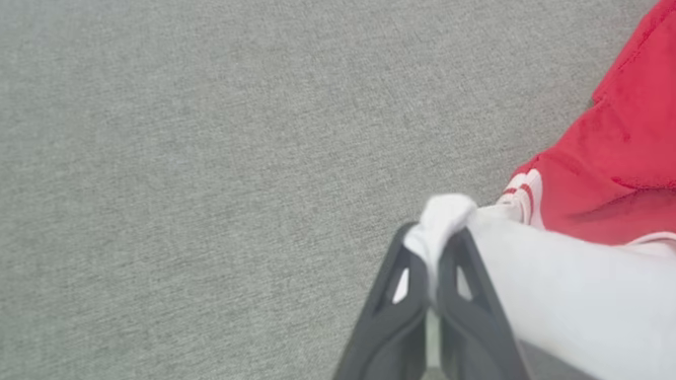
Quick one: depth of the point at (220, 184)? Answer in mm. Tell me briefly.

Seen from the camera, the point at (220, 184) lies at a depth of 239 millimeters.

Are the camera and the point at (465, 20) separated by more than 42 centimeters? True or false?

false

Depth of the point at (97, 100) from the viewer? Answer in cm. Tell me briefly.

The camera sees the point at (97, 100) at a depth of 28.4 centimeters.

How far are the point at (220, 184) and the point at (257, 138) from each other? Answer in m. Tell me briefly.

The 3D distance between the point at (220, 184) and the point at (257, 138) comes to 0.029 meters.

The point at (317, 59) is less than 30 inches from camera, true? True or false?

true

